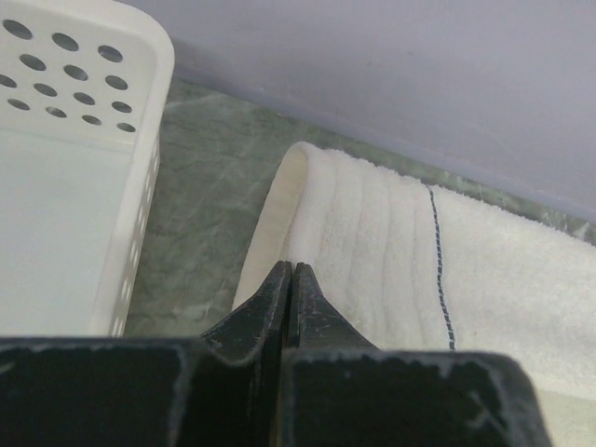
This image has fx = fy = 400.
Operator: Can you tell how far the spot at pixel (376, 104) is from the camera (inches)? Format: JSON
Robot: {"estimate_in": 9}
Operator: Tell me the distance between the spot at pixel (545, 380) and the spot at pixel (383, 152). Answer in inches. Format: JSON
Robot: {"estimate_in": 6}
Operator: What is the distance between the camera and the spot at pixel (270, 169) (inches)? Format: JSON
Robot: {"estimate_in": 9}
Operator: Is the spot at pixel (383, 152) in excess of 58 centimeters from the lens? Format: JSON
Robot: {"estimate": false}
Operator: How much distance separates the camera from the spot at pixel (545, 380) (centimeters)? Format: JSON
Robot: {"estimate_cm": 19}
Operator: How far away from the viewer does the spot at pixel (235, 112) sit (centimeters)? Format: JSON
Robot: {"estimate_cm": 23}
